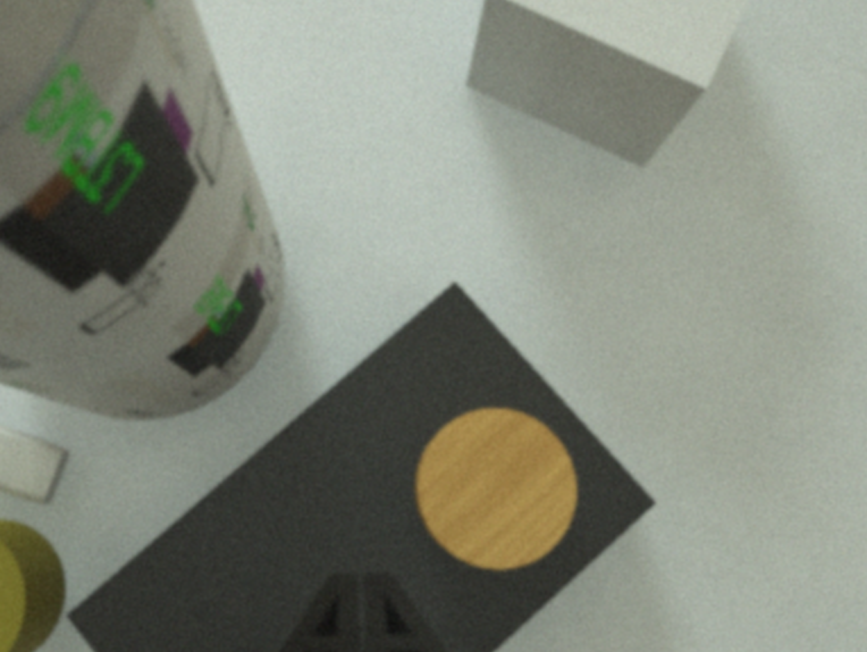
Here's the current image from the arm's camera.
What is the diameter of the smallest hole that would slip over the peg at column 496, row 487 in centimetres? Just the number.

2.5

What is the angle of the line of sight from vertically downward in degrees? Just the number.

10

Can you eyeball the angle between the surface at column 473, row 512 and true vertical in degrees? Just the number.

90

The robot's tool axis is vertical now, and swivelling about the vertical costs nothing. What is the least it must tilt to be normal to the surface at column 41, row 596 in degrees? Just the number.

90

